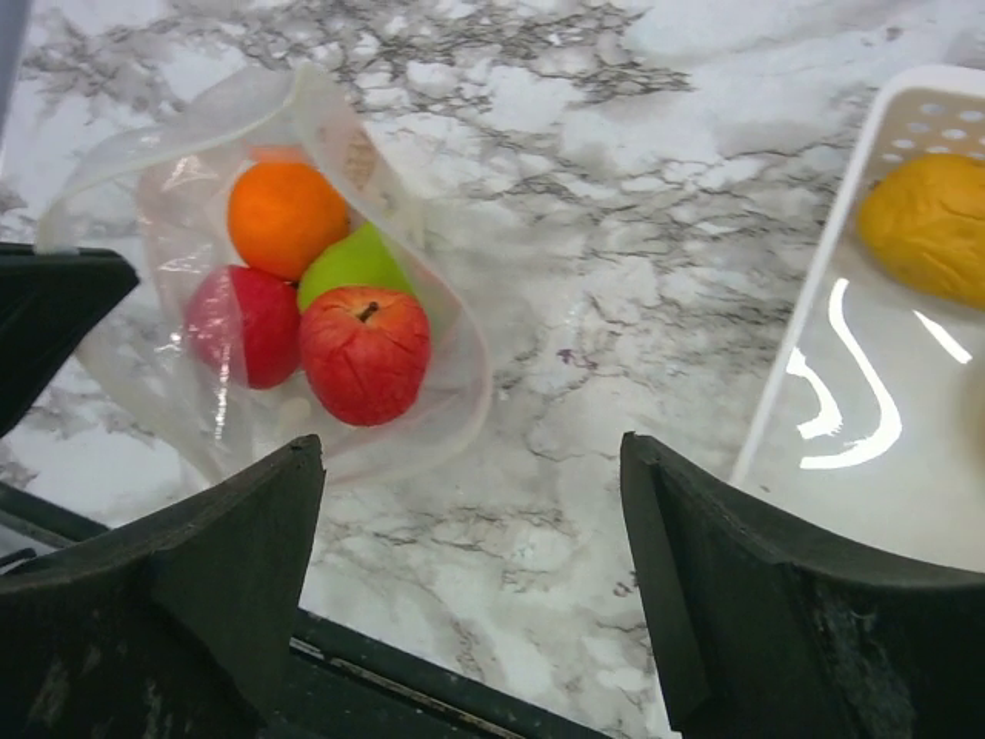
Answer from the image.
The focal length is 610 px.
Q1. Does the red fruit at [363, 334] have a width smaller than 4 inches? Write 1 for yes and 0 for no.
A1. 1

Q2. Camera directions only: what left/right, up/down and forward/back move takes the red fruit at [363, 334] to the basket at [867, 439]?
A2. Right 10.0 inches, down 2.1 inches, forward 1.4 inches.

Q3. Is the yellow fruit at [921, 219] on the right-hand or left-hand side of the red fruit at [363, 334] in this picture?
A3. Right.

